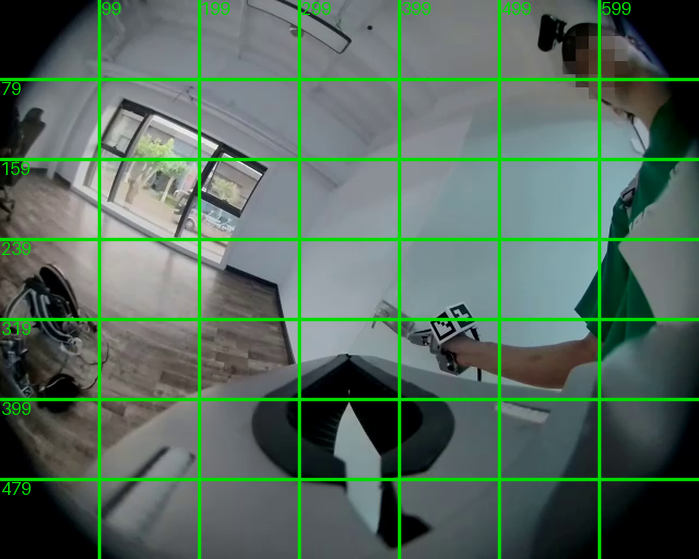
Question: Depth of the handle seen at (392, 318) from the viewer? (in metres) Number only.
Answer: 0.62

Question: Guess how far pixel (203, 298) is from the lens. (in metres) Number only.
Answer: 1.43

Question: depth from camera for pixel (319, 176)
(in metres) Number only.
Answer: 2.37

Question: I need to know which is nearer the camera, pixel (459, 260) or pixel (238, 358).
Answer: pixel (459, 260)

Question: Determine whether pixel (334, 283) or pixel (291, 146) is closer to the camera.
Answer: pixel (334, 283)

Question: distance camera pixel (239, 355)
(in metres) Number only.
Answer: 1.14

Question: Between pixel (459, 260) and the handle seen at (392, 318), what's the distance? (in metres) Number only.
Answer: 0.33

